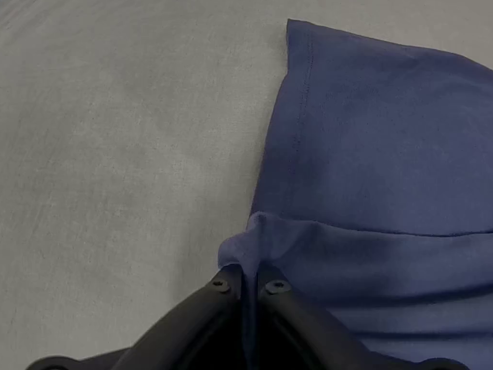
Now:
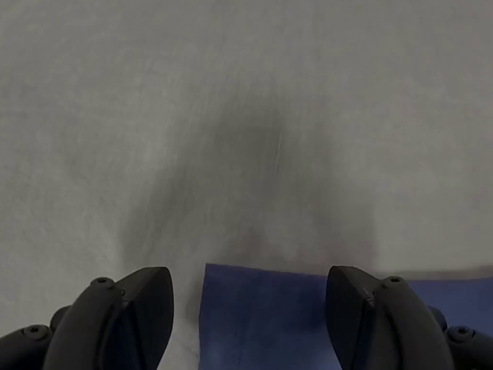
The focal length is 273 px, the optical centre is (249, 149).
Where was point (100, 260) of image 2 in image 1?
[152, 149]
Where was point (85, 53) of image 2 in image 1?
[138, 26]
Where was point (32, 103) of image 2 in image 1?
[93, 60]
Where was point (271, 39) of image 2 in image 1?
[286, 10]
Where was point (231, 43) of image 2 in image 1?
[255, 13]
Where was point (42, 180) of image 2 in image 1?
[103, 104]
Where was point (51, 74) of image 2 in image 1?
[109, 41]
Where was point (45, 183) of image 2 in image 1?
[106, 105]
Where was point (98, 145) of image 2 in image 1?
[153, 77]
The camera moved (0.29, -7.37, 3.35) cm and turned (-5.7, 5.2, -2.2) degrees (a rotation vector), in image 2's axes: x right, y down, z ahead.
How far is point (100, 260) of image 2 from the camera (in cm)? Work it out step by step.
In image 1: (152, 149)
Lens distortion: too large to triangulate
Depth by eye ≈ 11.7 cm
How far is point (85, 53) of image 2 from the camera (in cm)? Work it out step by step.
In image 1: (138, 26)
Lens distortion: too large to triangulate
Depth by eye ≈ 18.2 cm
